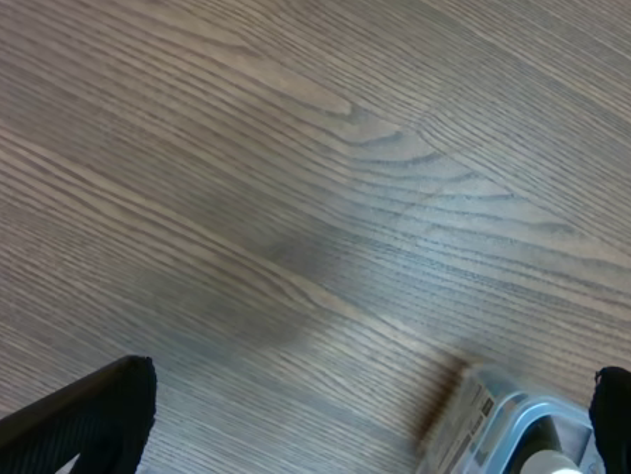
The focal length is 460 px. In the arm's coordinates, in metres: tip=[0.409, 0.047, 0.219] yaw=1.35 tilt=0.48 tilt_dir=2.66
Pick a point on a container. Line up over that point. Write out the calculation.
Container: at (483, 404)
Spot straight below the gripper: (327, 272)
Offset right in the picture: about 0.102 m
Offset up in the picture: about -0.083 m
Picture right, in the arm's axes = (cos(yaw), sin(yaw)) = (cos(1.35), sin(1.35)) = (0.219, 0.976)
Picture up, in the arm's axes = (-sin(yaw), cos(yaw)) = (-0.976, 0.219)
Move = offset right * picture right + offset up * picture up = 0.102 * (0.219, 0.976) + (-0.083) * (-0.976, 0.219) = (0.103, 0.081) m
New position = tip + move = (0.409, 0.047) + (0.103, 0.081) = (0.512, 0.128) m
Length of the move = sqrt(0.103^2 + 0.081^2) = 0.131 m
Already lined up (within 0.02 m)? 0.131 >= 0.02, so no
